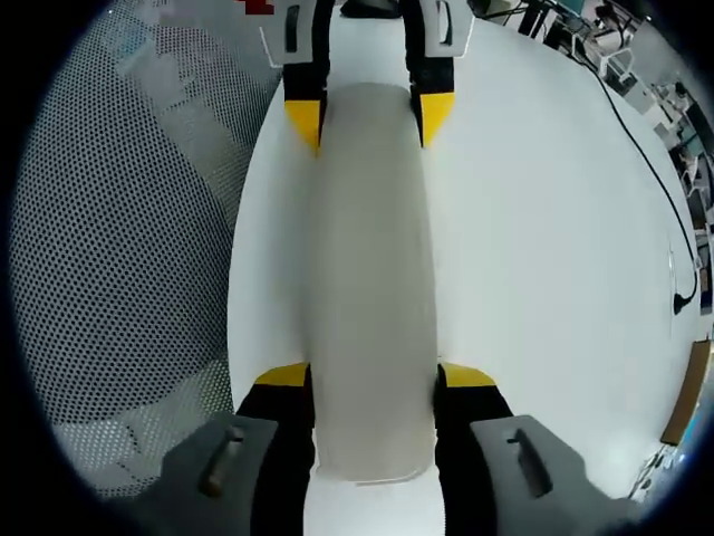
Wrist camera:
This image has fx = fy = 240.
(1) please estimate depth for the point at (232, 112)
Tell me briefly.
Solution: About 0.145 m.
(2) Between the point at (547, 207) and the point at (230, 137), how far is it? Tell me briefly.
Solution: I'd say 0.258 m.
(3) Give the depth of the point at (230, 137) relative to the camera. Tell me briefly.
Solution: The depth is 0.149 m.
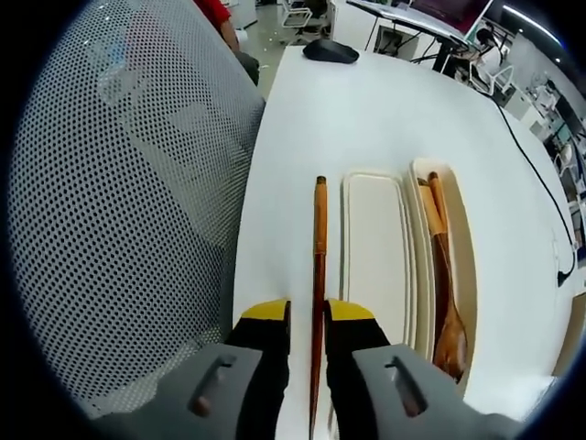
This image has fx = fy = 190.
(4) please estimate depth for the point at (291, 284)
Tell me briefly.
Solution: About 0.130 m.
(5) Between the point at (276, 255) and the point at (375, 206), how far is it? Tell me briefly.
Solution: I'd say 0.088 m.
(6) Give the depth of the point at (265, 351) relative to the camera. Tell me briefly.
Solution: The depth is 0.065 m.
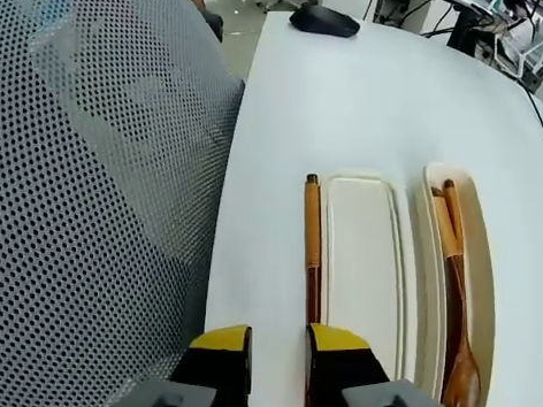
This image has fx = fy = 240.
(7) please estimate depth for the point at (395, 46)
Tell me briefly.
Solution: About 0.277 m.
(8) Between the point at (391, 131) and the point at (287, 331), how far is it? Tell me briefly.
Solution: I'd say 0.181 m.
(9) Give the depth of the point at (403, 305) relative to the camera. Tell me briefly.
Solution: The depth is 0.127 m.
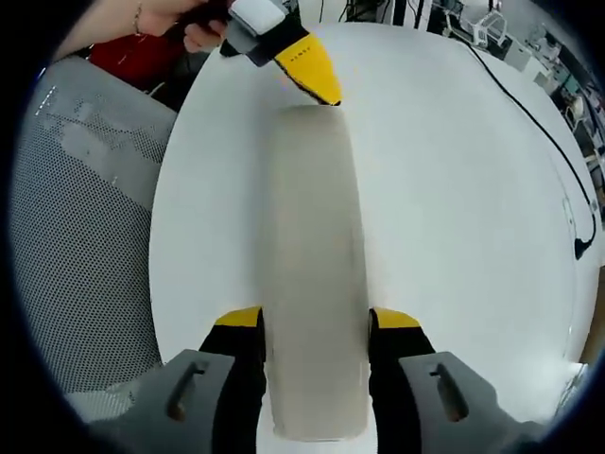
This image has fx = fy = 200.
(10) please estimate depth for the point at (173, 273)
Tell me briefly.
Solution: About 0.143 m.
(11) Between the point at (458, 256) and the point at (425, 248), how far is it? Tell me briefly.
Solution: I'd say 0.032 m.
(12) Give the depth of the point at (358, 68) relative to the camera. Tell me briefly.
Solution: The depth is 0.190 m.
